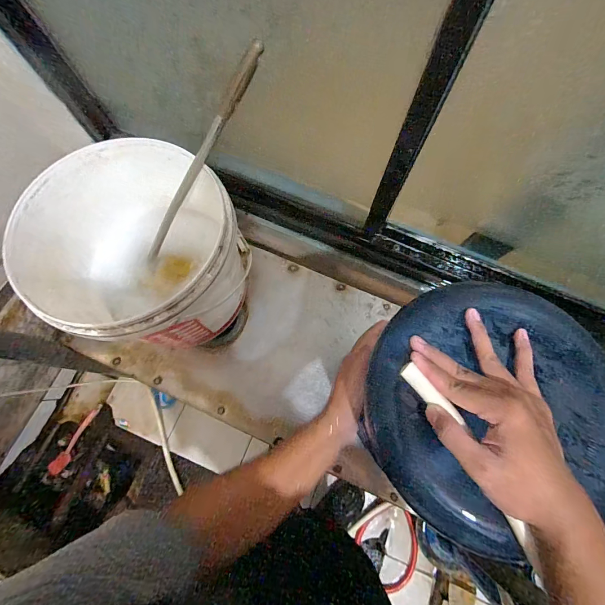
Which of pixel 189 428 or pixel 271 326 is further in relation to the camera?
pixel 189 428

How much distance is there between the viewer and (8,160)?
86.6 cm

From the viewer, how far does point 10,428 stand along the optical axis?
120.4 centimetres

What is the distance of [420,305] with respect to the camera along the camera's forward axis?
15.46 inches

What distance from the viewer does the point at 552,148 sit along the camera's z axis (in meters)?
0.682

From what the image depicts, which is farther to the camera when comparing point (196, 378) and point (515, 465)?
point (196, 378)

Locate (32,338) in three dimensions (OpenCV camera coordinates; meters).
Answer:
(-0.835, 0.101, 1.115)

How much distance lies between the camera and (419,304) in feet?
1.286

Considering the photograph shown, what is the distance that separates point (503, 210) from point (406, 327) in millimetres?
617

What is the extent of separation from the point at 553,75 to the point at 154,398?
156.0cm

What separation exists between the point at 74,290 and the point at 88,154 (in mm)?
248

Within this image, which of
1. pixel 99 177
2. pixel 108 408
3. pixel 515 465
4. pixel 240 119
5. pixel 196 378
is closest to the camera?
pixel 515 465

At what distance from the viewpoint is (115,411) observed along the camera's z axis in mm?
1379

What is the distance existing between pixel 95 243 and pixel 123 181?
126mm

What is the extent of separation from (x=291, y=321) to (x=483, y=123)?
2.279 feet

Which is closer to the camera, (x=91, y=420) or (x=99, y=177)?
(x=99, y=177)

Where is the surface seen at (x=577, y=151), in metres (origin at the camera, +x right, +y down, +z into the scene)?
(0.571, -0.313, 0.644)

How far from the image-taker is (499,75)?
0.730 meters

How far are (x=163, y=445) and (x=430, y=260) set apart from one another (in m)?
1.175

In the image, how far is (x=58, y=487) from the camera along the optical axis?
4.690 ft

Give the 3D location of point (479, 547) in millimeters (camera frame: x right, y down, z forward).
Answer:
(172, 231, 349)

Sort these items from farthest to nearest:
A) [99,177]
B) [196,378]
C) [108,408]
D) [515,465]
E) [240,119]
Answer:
[108,408], [196,378], [240,119], [99,177], [515,465]

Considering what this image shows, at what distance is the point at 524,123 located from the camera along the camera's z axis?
721mm
